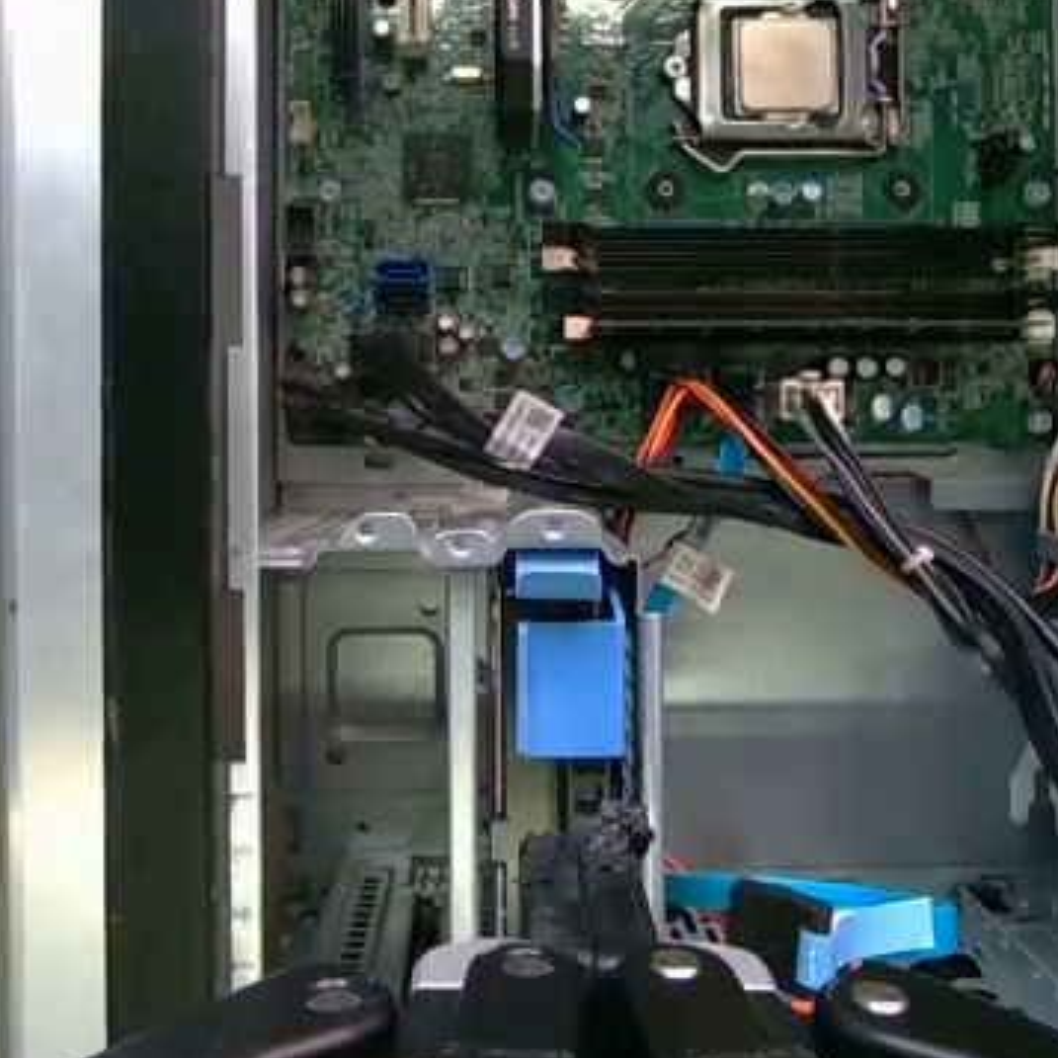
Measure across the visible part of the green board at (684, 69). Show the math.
True size ≈ 24.2 cm
Endpoints: (287, 63), (1049, 75)
Apparent size = √((1049 − 287)² + (75 − 63)²) = 762 px
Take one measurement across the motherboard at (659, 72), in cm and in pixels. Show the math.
True size ≈ 24.3 cm
Endpoints: (285, 72), (1050, 72)
Apparent size = 1050 − 285 = 765 px
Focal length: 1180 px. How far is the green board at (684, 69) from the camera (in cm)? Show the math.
Distance = focal length × true size ÷ apparent size = 1180 × 24.2 ÷ 762 = 37.5 cm
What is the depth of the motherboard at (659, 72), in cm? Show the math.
Distance = focal length × true size ÷ apparent size = 1180 × 24.3 ÷ 765 = 37.5 cm
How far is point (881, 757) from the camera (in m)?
0.39
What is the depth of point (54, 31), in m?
0.38
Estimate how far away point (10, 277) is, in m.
0.38
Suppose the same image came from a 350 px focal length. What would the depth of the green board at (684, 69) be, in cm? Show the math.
Distance = focal length × true size ÷ apparent size = 350 × 24.2 ÷ 762 = 11.1 cm
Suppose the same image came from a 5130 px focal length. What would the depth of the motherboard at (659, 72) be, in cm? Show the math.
Distance = focal length × true size ÷ apparent size = 5130 × 24.3 ÷ 765 = 163.0 cm
